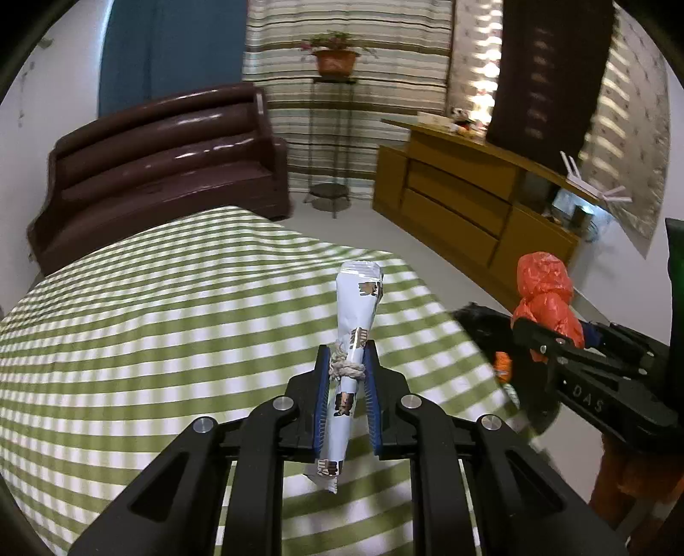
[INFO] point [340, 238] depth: 153 centimetres.
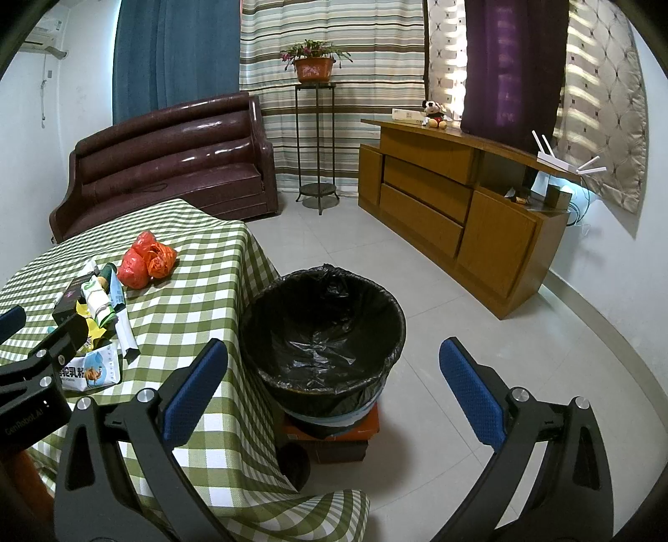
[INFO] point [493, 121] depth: 108 centimetres.
